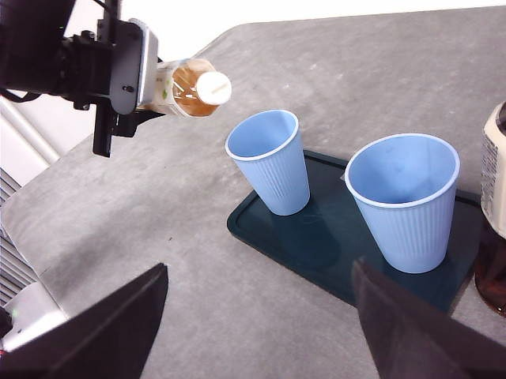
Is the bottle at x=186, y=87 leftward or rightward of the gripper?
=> Hmm, left.
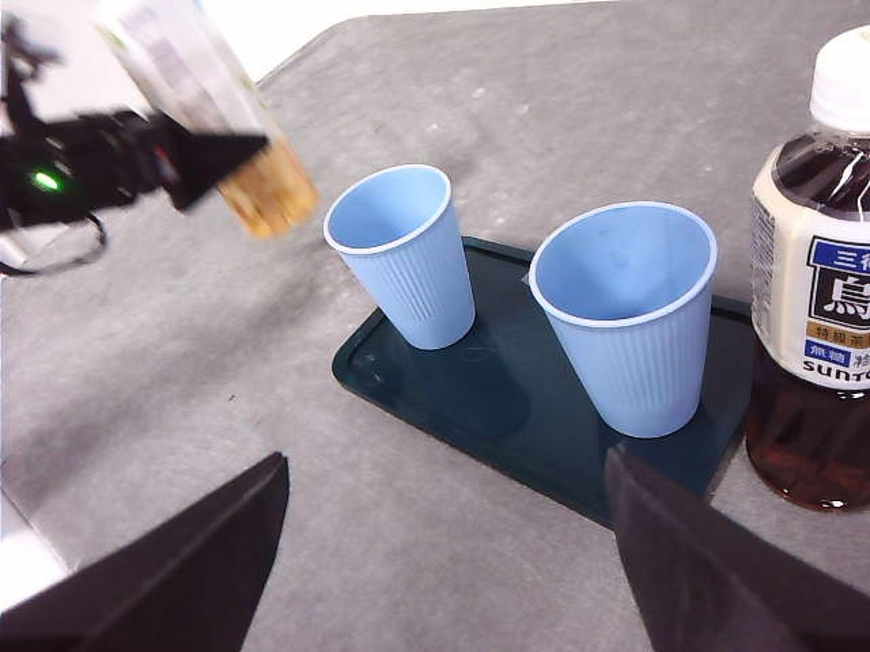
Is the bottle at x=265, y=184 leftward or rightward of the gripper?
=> Hmm, left.
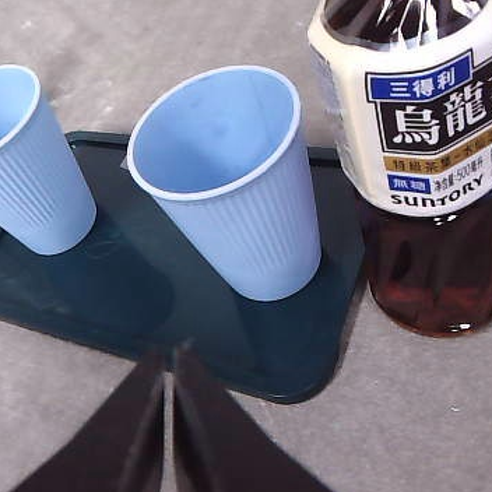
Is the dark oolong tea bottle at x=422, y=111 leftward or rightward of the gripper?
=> Hmm, right.
